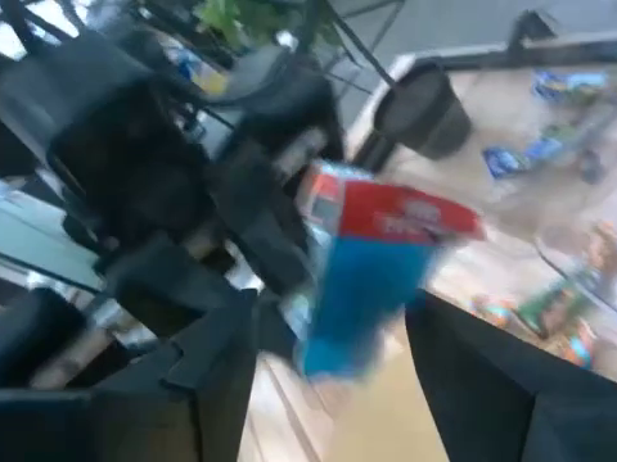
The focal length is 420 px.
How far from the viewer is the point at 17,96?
136 millimetres

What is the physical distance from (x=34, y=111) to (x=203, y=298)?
0.084m

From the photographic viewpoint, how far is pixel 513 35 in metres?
0.586

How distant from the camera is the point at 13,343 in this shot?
0.450 ft

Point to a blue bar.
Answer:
(363, 275)

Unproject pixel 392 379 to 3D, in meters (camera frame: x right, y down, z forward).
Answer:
(0.099, 0.176, 0.496)

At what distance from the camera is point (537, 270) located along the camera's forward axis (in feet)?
1.408

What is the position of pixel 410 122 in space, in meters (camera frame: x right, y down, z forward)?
(0.134, -0.143, 0.556)

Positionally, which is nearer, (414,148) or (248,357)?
(248,357)

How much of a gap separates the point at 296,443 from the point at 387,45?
2.898 m

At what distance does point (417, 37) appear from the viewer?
8.820 ft

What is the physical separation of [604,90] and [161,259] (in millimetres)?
522

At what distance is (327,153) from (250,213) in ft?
0.231

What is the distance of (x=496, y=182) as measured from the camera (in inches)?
20.74

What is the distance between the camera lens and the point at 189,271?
153mm

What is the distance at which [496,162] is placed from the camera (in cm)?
50.4

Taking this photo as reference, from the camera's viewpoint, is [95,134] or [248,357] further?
[95,134]

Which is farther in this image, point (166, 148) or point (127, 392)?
point (166, 148)
